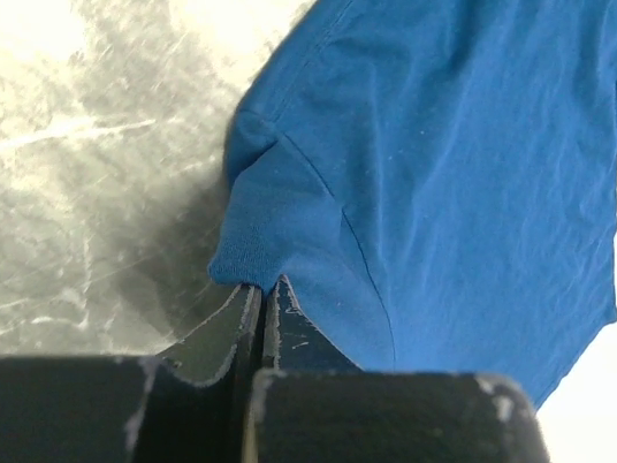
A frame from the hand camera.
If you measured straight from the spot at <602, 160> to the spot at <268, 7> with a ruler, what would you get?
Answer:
41.3 cm.
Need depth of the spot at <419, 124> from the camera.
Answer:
29.1 cm.
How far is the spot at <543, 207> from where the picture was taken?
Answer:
43.9 cm.
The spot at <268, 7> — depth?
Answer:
21.8 cm.
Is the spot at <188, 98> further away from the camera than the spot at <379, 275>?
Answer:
No.
